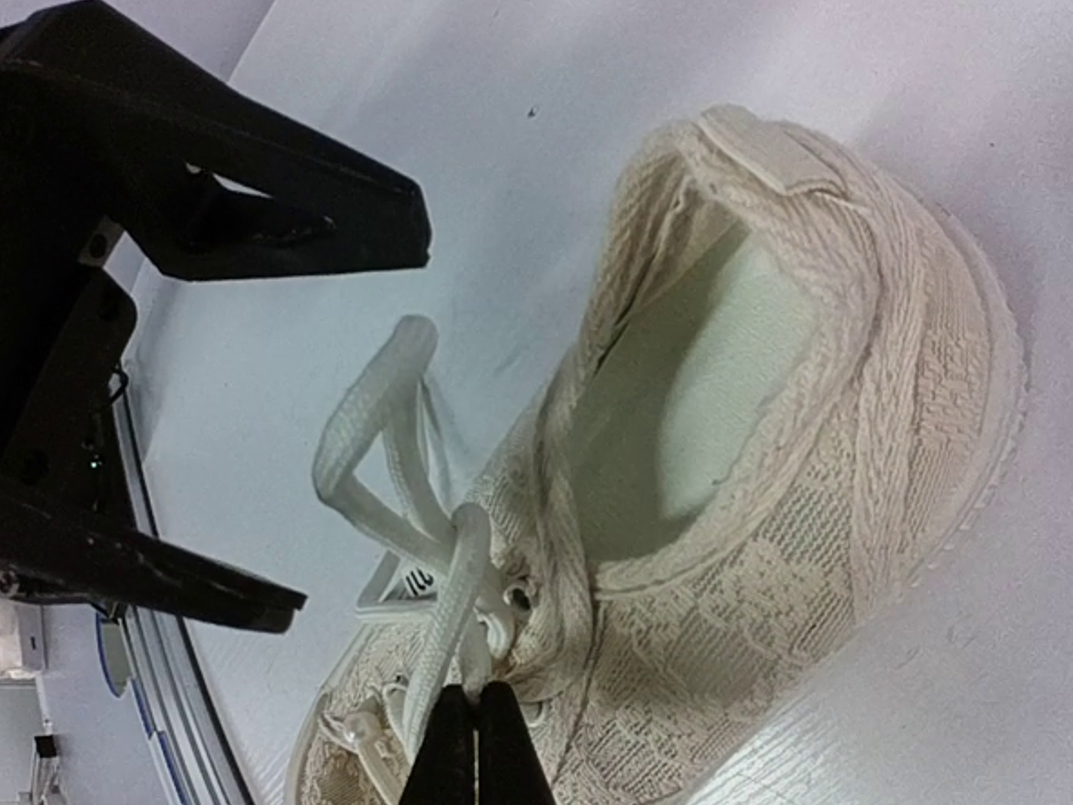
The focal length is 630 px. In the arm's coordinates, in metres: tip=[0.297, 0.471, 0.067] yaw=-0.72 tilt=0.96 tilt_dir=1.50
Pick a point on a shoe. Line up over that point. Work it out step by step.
Shoe: at (821, 426)
Where the gripper would land: (493, 700)
Gap right in the image ≈ 0.055 m
Gap up in the image ≈ 0.038 m
Image right, in the arm's axes = (cos(yaw), sin(yaw)) = (cos(-0.72), sin(-0.72)) = (0.752, -0.659)
Image up, in the arm's axes = (-sin(yaw), cos(yaw)) = (0.659, 0.752)
Move = gap right × image right + gap up × image up = 0.055 × (0.752, -0.659) + 0.038 × (0.659, 0.752) = (0.066, -0.008) m
New position = tip + move = (0.297, 0.471) + (0.066, -0.008) = (0.363, 0.463) m
Distance to move = √(0.066² + (-0.008)²) = 0.066 m
Already lined up (within 0.02 m)? 0.066 ≥ 0.02, so no
